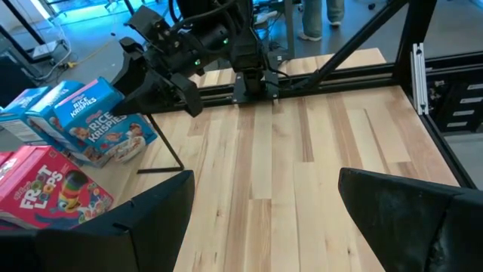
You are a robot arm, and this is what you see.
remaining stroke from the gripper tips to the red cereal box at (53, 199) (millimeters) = 134
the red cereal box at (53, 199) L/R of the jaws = left
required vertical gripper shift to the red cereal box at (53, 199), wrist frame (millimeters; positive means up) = -101
